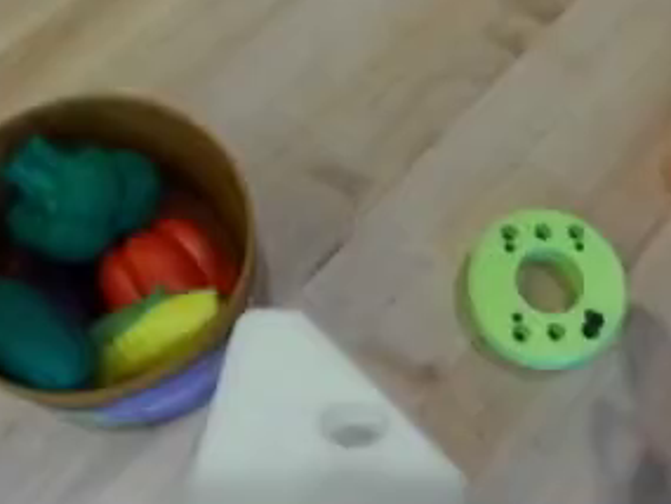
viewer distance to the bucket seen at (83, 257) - 413 mm.
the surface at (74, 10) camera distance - 551 mm.
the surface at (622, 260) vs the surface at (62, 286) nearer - The surface at (62, 286).
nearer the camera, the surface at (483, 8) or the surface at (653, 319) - The surface at (653, 319).
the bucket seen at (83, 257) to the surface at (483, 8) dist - 301 mm.
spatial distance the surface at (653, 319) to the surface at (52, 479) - 322 mm.
